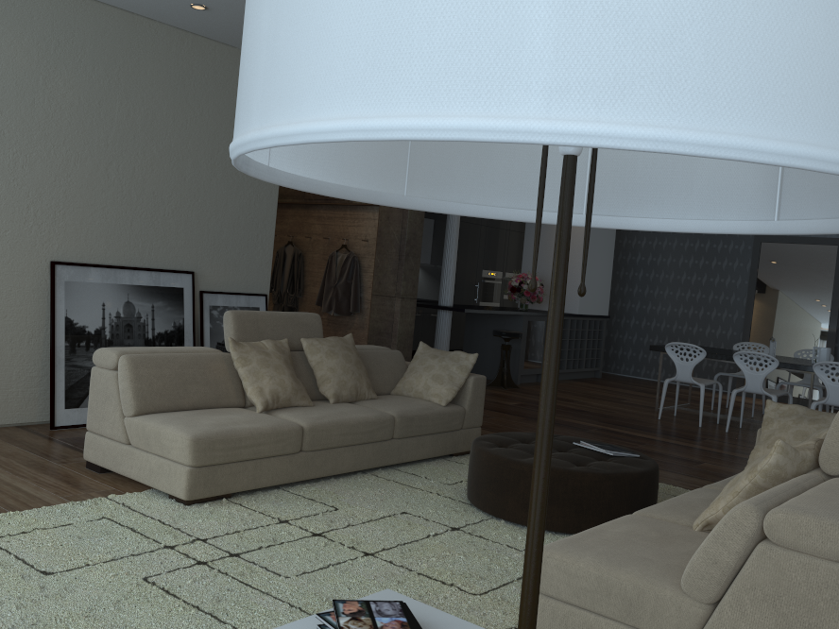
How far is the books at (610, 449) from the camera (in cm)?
480.7
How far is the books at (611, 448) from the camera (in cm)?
481.4
